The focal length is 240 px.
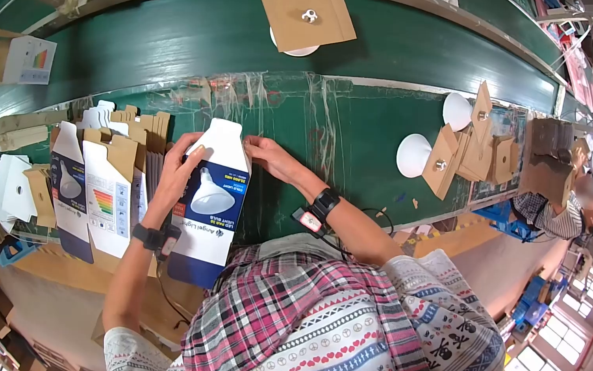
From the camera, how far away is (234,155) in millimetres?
396

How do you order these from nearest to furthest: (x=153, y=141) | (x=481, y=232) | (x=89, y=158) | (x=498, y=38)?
(x=89, y=158) < (x=153, y=141) < (x=498, y=38) < (x=481, y=232)

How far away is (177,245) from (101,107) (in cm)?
35.6

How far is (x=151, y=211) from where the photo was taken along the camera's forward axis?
0.345 metres

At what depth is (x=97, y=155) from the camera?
343 millimetres

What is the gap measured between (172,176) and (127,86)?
0.271 meters

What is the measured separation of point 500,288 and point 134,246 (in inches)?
136.19

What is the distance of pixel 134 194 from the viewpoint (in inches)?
16.13

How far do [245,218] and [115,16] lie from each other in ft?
1.956

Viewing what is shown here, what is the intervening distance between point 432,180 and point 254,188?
0.413 metres

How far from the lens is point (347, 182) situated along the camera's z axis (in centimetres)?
58.8

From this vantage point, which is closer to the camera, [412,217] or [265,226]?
[265,226]

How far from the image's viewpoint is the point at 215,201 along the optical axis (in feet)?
1.351

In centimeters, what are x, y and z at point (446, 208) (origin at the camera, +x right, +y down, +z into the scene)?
(49.7, 8.6, 69.3)

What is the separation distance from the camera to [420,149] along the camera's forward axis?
565 millimetres

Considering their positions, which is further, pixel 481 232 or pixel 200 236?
pixel 481 232

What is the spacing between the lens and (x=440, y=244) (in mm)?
1655

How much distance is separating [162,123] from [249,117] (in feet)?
0.624

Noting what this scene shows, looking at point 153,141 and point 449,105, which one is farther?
point 449,105

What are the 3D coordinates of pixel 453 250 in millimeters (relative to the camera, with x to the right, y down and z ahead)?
(1361, 593, 1739)

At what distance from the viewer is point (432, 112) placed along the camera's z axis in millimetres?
575

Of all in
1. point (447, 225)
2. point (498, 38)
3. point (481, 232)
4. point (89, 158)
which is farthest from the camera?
point (481, 232)

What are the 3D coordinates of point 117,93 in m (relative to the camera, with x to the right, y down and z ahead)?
(-0.405, -0.195, 0.405)
